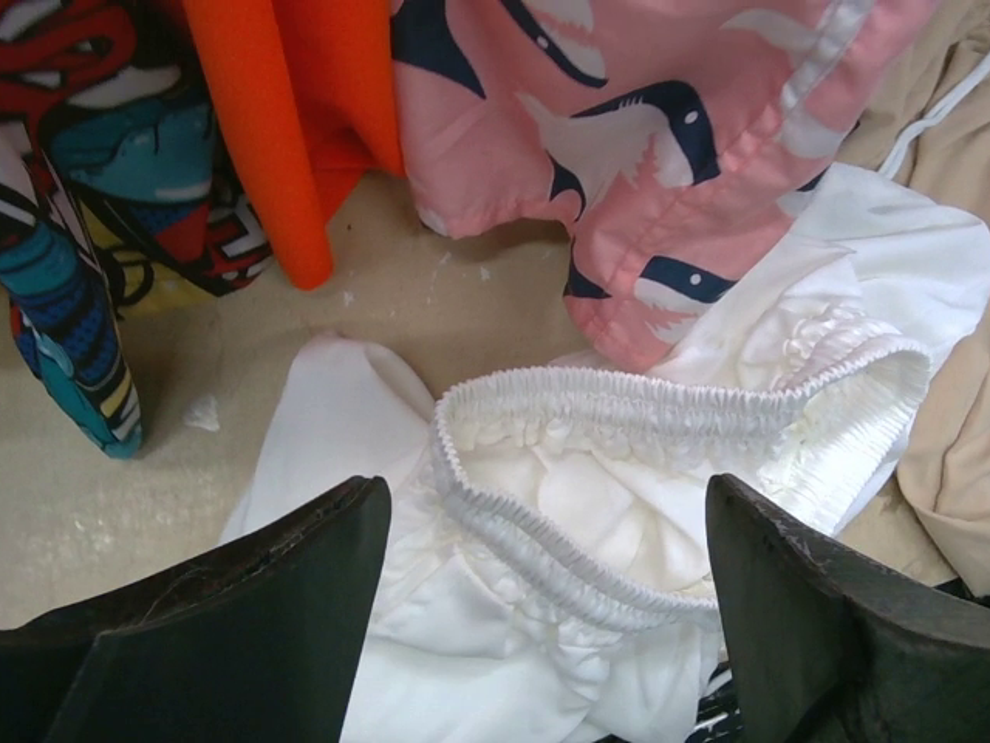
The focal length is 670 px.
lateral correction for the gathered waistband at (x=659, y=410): Right.
